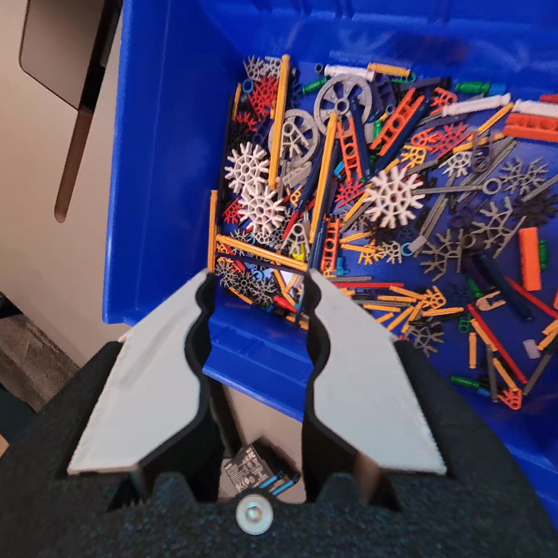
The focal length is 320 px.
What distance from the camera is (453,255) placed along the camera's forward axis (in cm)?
22.2

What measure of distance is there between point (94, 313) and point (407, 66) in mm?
371

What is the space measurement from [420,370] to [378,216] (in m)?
0.16

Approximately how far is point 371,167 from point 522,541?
21.2 cm

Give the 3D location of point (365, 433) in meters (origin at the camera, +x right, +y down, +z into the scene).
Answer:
(0.018, 0.033, 0.066)

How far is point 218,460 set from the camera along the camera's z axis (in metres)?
0.30

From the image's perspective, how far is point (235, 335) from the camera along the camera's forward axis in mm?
230

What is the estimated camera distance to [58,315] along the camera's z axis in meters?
0.39

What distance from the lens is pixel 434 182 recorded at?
22.3cm

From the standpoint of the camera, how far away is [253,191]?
25.2 centimetres

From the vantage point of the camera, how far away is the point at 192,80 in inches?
8.67

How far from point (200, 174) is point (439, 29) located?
16.5 centimetres

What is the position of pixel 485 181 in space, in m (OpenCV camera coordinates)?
(0.126, -0.058, 0.214)

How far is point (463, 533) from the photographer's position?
50mm

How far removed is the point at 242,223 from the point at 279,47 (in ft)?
0.39

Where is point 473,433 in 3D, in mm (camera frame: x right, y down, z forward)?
(41, 33, 67)

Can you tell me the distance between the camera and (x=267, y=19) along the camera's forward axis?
0.20 meters

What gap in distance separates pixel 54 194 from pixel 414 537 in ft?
1.41
